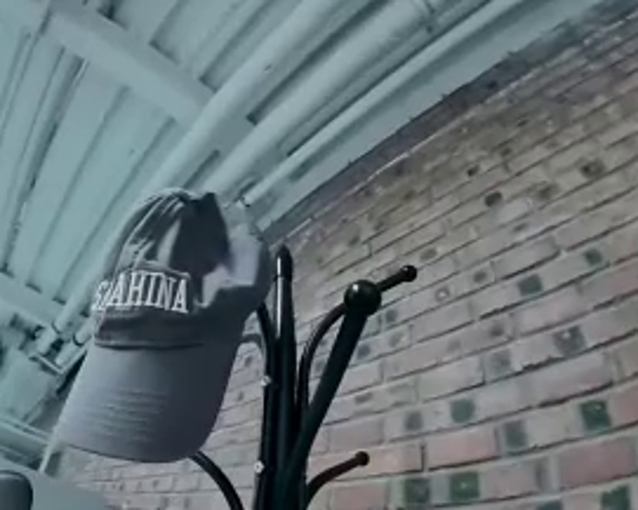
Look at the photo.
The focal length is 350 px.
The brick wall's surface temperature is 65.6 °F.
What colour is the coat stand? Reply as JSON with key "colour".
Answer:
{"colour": "black"}
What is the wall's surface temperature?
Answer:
The brick wall's surface temperature is 65.6 °F.
The spot at pixel (57, 377) farther than the cap @ (158, 346) by?
Answer:
From the camera, the spot at pixel (57, 377) is more distant than the cap @ (158, 346) by 199.1 cm.
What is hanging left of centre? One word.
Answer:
Cap
Which one is more in the foreground, the spot at pixel (175, 247) or the spot at pixel (137, 379)?
Answer:
Measured from the camera, the closer of the spot at pixel (175, 247) and the spot at pixel (137, 379) is the spot at pixel (137, 379).
Find which of the spot at pixel (377, 278) and the spot at pixel (168, 323) lies farther from the camera.
Answer:
Comparing the spot at pixel (168, 323) and the spot at pixel (377, 278), the more distant object is the spot at pixel (377, 278).
The spot at pixel (74, 499) and the spot at pixel (413, 480): which of them is farther from the lens?
Answer:
In this photo, of the spot at pixel (74, 499) and the spot at pixel (413, 480), the more distant one is the spot at pixel (74, 499).
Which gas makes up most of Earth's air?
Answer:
Nitrogen
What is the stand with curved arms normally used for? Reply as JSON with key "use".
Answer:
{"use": "hanging coats and hats"}
